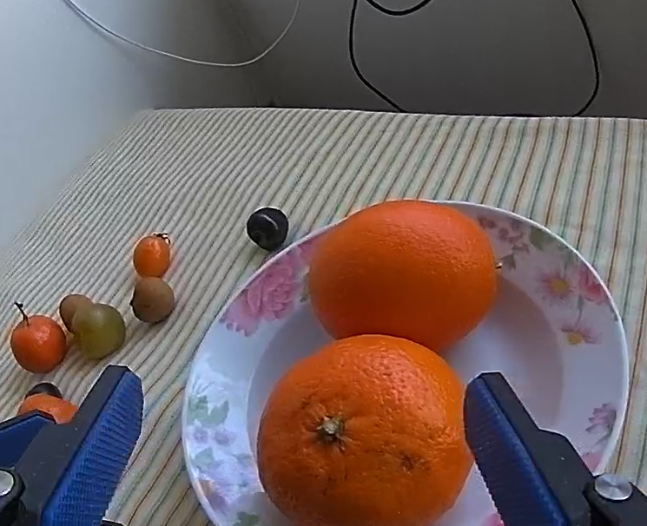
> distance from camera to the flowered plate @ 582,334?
Close to 7.3 inches.
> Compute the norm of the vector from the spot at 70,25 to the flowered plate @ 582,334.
Roughly 20.1 inches.
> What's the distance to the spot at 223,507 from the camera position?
The spot at 223,507 sits about 7.0 inches away.
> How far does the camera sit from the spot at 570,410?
That's 6.7 inches.
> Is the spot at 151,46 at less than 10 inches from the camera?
no
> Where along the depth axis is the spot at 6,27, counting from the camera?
I'd estimate 15.5 inches.
